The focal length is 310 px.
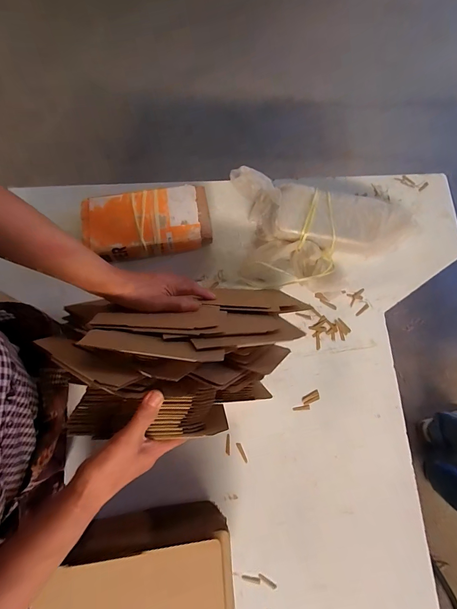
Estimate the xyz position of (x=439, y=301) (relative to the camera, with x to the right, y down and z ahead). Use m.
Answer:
(0.962, -0.028, 1.469)

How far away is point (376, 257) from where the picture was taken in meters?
0.654

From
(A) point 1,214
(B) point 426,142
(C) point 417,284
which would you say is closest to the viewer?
(A) point 1,214

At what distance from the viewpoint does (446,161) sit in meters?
1.503

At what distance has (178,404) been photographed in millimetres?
399

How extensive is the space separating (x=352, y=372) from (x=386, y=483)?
0.190 metres

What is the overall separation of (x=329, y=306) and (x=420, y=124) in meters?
1.355

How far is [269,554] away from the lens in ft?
1.891

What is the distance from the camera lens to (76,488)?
13.34 inches

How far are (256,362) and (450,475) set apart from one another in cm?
128.5

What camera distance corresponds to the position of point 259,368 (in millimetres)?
413

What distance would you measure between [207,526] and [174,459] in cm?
13.2

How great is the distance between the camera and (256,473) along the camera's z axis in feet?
1.938

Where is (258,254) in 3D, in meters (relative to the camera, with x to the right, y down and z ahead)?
(0.060, -0.106, 0.630)

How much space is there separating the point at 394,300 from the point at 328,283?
0.151 metres

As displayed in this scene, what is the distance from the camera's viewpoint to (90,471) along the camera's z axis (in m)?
0.343

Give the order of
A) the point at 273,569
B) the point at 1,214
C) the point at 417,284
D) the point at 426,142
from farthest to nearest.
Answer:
the point at 426,142, the point at 417,284, the point at 273,569, the point at 1,214

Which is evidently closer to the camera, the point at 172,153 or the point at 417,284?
the point at 417,284

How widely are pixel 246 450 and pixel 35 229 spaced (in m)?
0.496

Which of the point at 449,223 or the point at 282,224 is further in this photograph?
the point at 449,223

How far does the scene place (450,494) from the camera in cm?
124.5

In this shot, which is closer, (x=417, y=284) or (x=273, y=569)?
(x=273, y=569)

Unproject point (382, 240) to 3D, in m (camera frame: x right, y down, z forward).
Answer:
(0.292, -0.126, 0.596)
